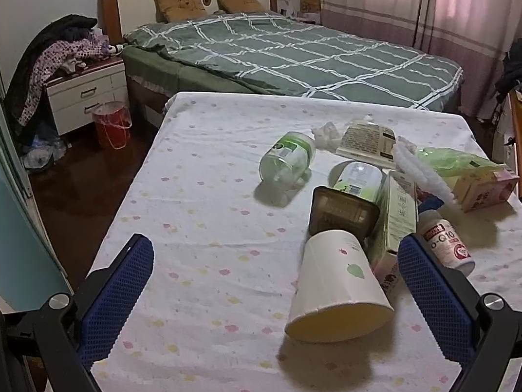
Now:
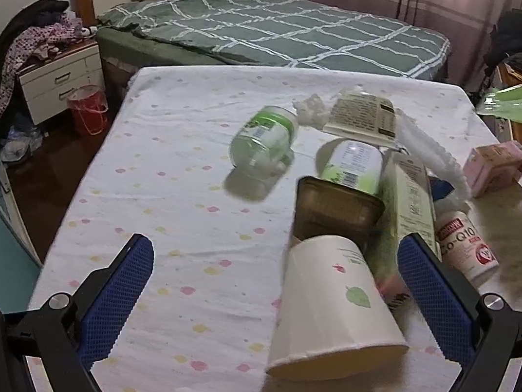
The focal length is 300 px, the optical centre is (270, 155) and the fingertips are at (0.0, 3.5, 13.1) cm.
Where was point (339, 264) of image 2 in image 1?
[343, 249]
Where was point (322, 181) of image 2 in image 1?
[332, 190]
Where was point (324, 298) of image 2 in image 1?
[330, 271]
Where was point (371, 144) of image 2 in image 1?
[374, 165]
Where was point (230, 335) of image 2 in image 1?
[257, 306]
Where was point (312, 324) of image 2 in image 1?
[321, 288]
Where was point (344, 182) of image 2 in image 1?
[350, 192]
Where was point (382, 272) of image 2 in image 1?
[376, 259]
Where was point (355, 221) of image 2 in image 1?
[356, 220]
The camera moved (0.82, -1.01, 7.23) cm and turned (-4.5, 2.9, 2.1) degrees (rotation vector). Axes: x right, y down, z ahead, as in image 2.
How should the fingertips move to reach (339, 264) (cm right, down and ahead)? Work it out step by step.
Match in image 1: (343, 249)
Lens distortion: small
Corrected for the turn = (343, 249) rotated by (4.5, -2.9, -2.1) degrees = (329, 220)
Disparity in y = 220 − 264 = -44 px
Pixels from centre = 220 − 155 = 65 px
Depth = (focal length × move down − pixels from centre × move ahead) / disparity = (300 × (-1.01) − 65 × 7.23) / (-44) = (-303 − 469.95) / (-44) = -772.95 / (-44) = 17.6 cm
Right of the camera ≈ 4.3 cm
Down from the camera ≈ 6.9 cm
From the fingertips = (right, down, depth) − fingertips = (4.3, 6.9, 17.6) − (0.0, 3.5, 13.1) = (4.3, 3.4, 4.5) cm
Between the fingers? no
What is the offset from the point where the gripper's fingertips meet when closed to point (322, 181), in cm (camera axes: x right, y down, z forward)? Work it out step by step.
Match in image 1: (332, 190)
Lens distortion: small
Corrected for the turn = (332, 190) rotated by (4.5, -2.9, -2.1) degrees = (317, 164)
Disparity in y = 164 − 181 = -17 px
Pixels from centre = 164 − 155 = 9 px
Depth = (focal length × move down − pixels from centre × move ahead) / disparity = (300 × (-1.01) − 9 × 7.23) / (-17) = (-303 − 65.07) / (-17) = -368.07 / (-17) = 21.7 cm
Right of the camera = (x − centre x) × depth / focal length = (322 − 270) × 21.7 / 300 = 3.8 cm
Down from the camera = (y − centre y) × depth / focal length = (181 − 155) × 21.7 / 300 = 1.9 cm
From the fingertips = (right, down, depth) − fingertips = (3.8, 1.9, 21.7) − (0.0, 3.5, 13.1) = (3.8, -1.6, 8.6) cm
Between the fingers? no
